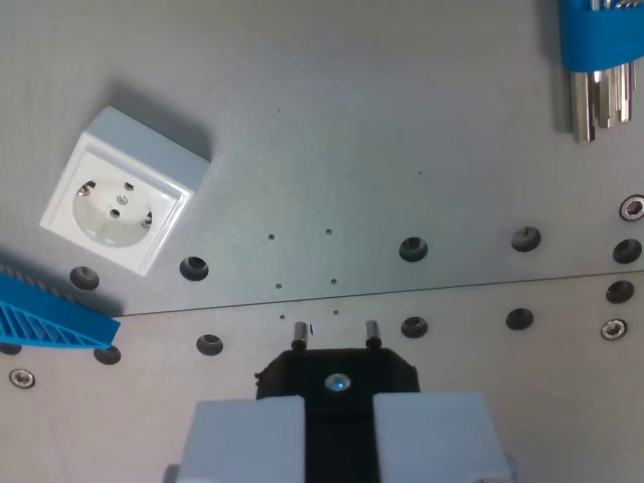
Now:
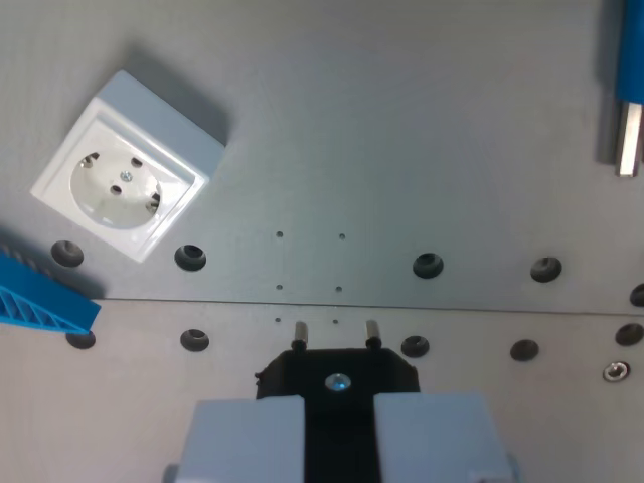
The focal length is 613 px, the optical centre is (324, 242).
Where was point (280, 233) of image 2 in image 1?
[271, 236]
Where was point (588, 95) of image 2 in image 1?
[536, 71]
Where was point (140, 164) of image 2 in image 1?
[132, 187]
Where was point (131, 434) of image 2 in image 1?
[164, 439]
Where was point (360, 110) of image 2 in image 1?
[327, 113]
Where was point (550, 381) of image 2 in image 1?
[550, 347]
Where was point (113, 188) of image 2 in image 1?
[112, 212]
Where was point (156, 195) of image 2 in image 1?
[150, 213]
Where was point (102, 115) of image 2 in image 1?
[91, 147]
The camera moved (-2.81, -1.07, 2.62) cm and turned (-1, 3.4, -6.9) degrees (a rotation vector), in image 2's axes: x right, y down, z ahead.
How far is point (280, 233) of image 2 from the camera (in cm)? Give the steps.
Same point in image 1: (271, 236)
Lens distortion: small
Without the rotation = (271, 236) rotated by (1, -3.4, 6.9) degrees = (236, 217)
Shift in x = 236 - 280 = -44 px
Pixels from centre = 236 - 324 = -88 px
Depth = (focal length × move right - pixels from centre × move ahead) / shift = (613 × (-2.81) - (-88) × 2.62) / (-44) = (-1722.53 - (-230.56)) / (-44) = -1491.97 / (-44) = 33.9 cm
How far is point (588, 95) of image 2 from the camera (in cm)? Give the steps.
Same point in image 1: (536, 71)
Lens distortion: small
Without the rotation = (536, 71) rotated by (1, -3.4, 6.9) degrees = (516, 87)
Shift in x = 516 - 588 = -72 px
Pixels from centre = 516 - 324 = 192 px
Depth = (focal length × move right - pixels from centre × move ahead) / shift = (613 × (-2.81) - 192 × 2.62) / (-72) = (-1722.53 - 503.04) / (-72) = -2225.57 / (-72) = 30.9 cm
